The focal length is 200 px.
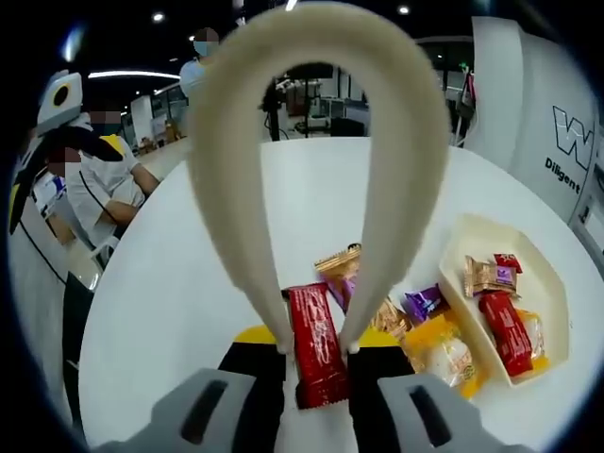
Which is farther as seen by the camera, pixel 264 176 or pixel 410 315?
pixel 264 176

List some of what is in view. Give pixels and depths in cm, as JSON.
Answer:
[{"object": "table", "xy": [178, 282], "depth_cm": 15.7}]

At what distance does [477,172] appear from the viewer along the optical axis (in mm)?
426

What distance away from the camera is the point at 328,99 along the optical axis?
3683 mm

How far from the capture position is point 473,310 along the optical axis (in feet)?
0.387

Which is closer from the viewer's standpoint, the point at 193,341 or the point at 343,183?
the point at 193,341

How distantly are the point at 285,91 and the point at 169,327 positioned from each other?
443.5 centimetres

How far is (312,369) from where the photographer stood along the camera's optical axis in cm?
9.2

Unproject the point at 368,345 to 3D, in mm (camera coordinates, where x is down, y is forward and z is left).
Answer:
(52, 81, -26)

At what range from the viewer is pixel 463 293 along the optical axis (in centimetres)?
13.3

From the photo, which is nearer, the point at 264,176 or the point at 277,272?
the point at 277,272

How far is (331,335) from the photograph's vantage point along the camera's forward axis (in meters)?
0.108

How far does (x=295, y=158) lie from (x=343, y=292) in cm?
33.9

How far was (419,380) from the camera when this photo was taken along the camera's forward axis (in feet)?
0.159

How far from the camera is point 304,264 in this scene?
0.178 metres

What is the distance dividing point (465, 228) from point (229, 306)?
0.254 m

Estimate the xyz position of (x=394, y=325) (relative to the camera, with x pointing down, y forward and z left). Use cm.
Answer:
(6.1, 11.9, -5.6)

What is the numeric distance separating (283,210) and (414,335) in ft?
0.646
